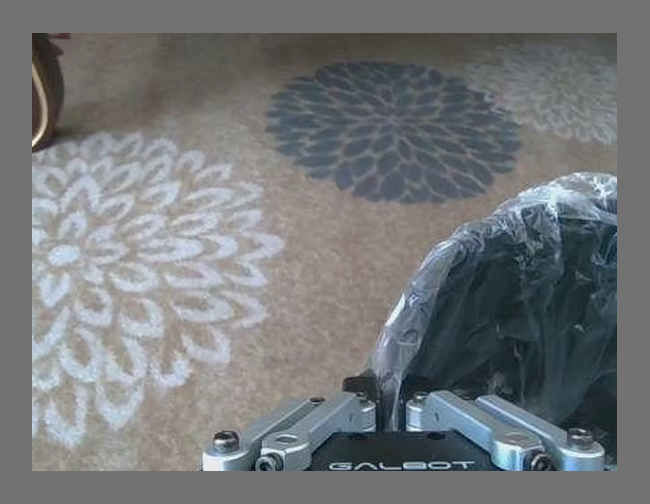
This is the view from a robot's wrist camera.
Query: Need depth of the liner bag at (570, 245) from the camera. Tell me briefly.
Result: 0.217 meters or so.
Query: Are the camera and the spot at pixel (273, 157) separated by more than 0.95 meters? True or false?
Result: False
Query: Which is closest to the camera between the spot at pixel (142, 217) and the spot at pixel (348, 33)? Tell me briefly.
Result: The spot at pixel (142, 217), it seems.
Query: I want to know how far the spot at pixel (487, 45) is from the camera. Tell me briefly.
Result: About 0.994 meters from the camera.
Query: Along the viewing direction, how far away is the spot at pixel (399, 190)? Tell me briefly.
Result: 0.683 meters from the camera.
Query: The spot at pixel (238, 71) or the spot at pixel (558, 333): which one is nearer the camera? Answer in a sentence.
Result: The spot at pixel (558, 333) is in front.
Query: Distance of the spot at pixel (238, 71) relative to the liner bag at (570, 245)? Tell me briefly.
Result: Looks like 0.758 meters.
